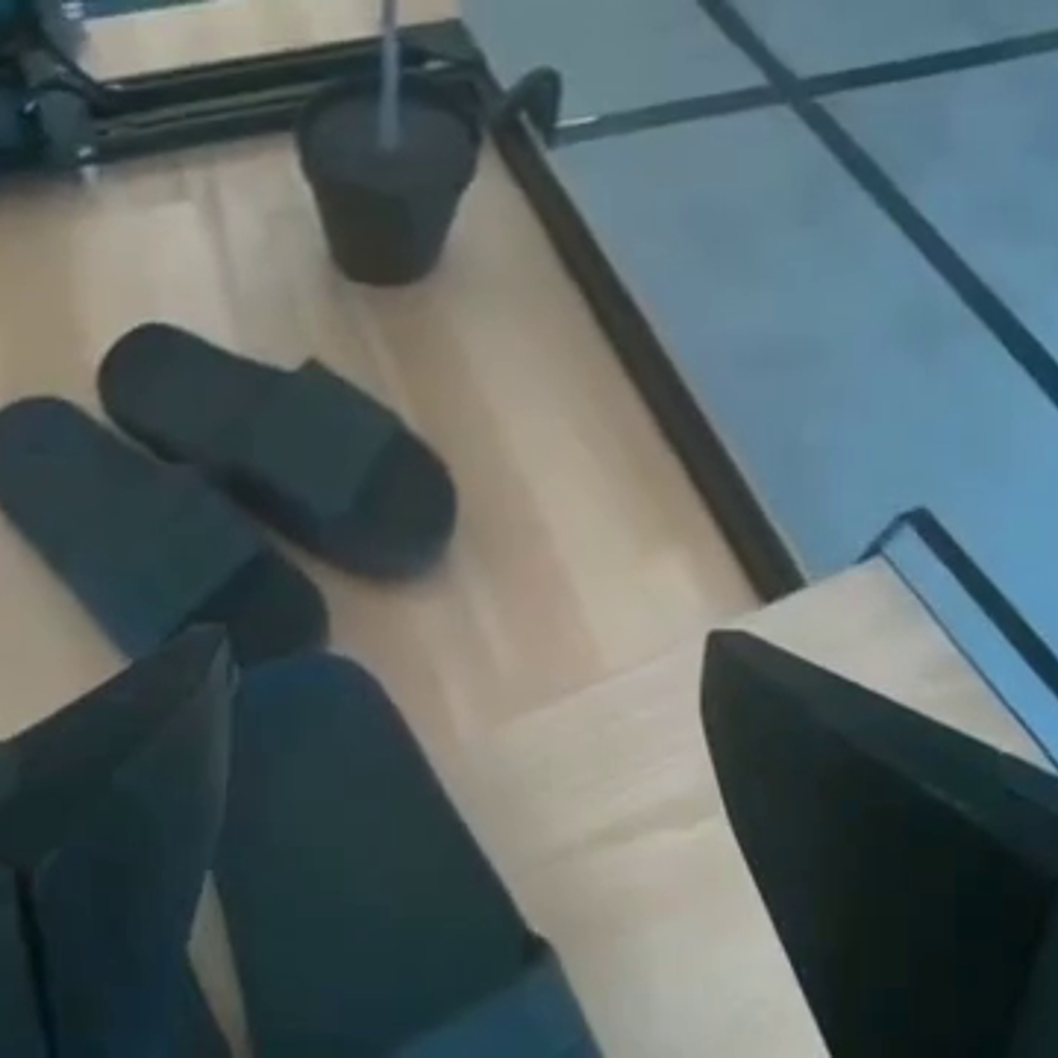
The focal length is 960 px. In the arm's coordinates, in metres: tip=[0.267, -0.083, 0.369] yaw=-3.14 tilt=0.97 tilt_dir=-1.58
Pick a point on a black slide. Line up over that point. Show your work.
Black slide: pixel (289, 436)
Spot straight below the gripper: (422, 988)
Gap right in the image ≈ -0.067 m
Gap up in the image ≈ 0.297 m
Image right, in the arm's axes = (cos(yaw), sin(yaw)) = (cos(-3.14), sin(-3.14)) = (-1.000, -0.002)
Image up, in the arm's axes = (-sin(yaw), cos(yaw)) = (0.002, -1.000)
Move = gap right · image right + gap up · image up = -0.067 · (-1.000, -0.002) + 0.297 · (0.002, -1.000) = (0.068, -0.297) m
Goal = tip + move = (0.267, -0.083) + (0.068, -0.297) = (0.335, -0.380) m
Length of the move = √(0.068² + (-0.297)²) = 0.305 m
Lined up before moving (within 0.02 m)? 0.305 ≥ 0.02, so no
